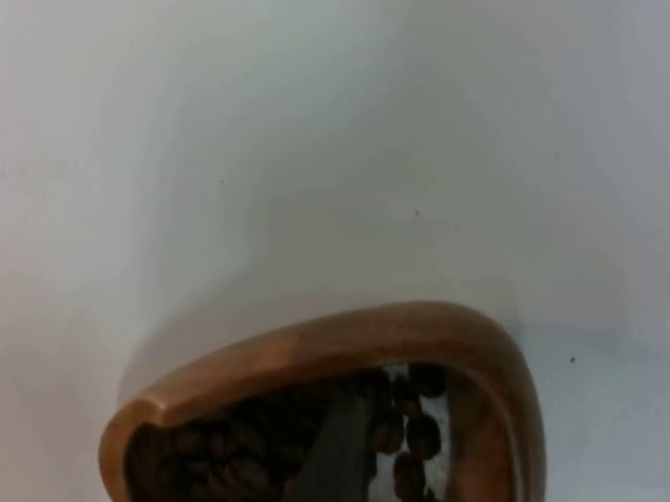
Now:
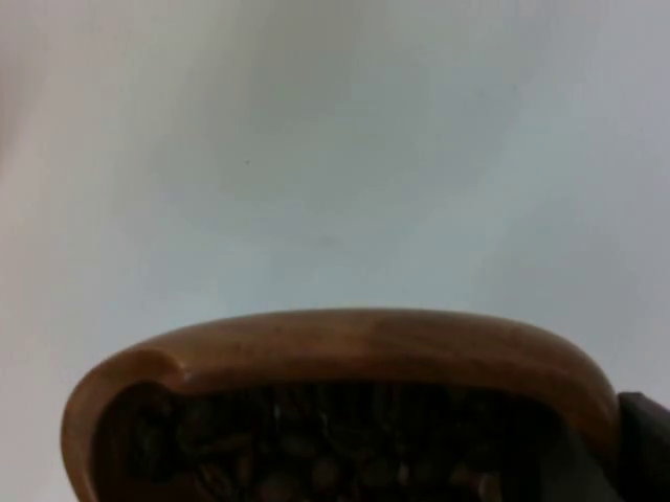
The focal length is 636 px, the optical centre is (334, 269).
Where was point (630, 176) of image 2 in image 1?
out of view
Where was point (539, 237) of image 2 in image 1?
out of view
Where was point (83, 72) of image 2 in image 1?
[191, 272]
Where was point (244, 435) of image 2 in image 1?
moved
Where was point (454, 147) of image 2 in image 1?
out of view
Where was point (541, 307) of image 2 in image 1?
out of view
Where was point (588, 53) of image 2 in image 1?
out of view
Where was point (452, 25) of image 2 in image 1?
out of view
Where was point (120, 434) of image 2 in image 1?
moved
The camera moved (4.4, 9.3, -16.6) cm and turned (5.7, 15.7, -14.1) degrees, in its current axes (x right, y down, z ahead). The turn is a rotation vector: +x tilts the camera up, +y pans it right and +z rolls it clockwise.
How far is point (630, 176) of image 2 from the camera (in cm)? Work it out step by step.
In image 1: out of view, so can't triangulate
Depth by eye ≈ 34.8 cm
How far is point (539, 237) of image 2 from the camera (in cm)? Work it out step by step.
In image 1: out of view, so can't triangulate
Depth by eye ≈ 34.3 cm
